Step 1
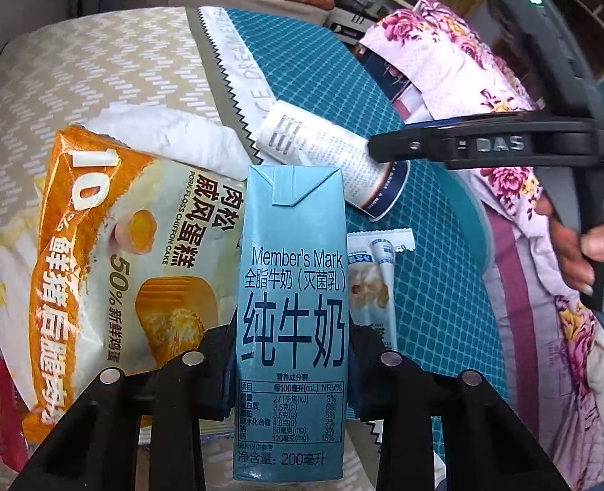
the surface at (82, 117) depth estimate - 154 mm
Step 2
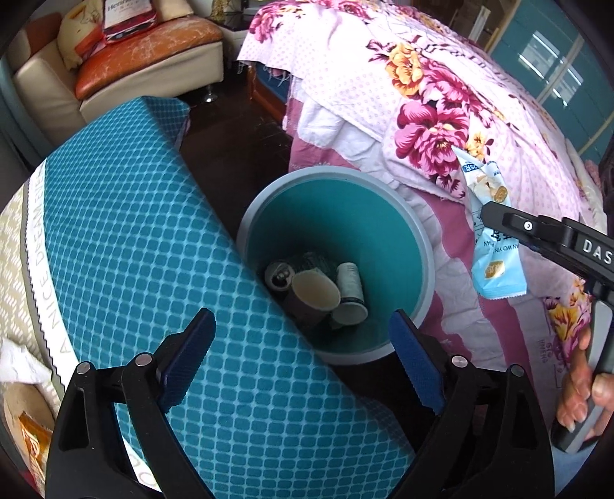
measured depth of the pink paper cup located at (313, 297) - 345 mm
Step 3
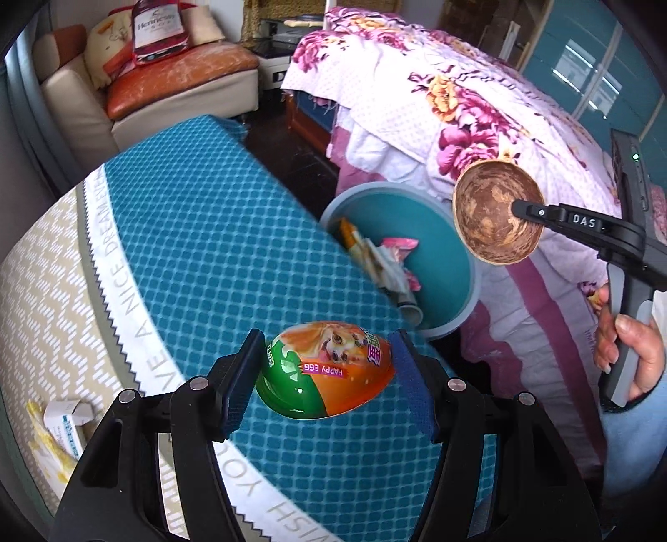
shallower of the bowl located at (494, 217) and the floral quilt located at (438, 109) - the bowl
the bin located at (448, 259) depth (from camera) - 385 mm
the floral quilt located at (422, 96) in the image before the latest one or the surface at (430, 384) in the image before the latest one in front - the surface at (430, 384) in the image before the latest one
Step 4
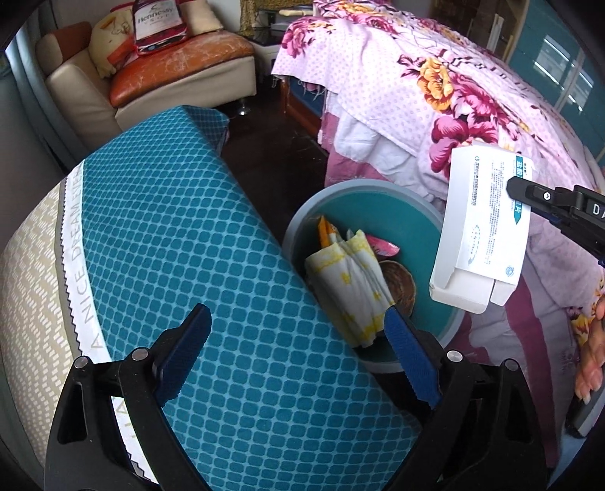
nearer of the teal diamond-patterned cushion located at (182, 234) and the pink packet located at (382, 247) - the teal diamond-patterned cushion
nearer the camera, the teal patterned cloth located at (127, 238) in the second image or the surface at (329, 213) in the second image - the teal patterned cloth located at (127, 238) in the second image
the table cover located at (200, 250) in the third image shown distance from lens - 222 mm
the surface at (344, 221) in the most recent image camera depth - 334 mm
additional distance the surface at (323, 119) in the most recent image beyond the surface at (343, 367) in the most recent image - 378 mm
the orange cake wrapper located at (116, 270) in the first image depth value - 80 mm
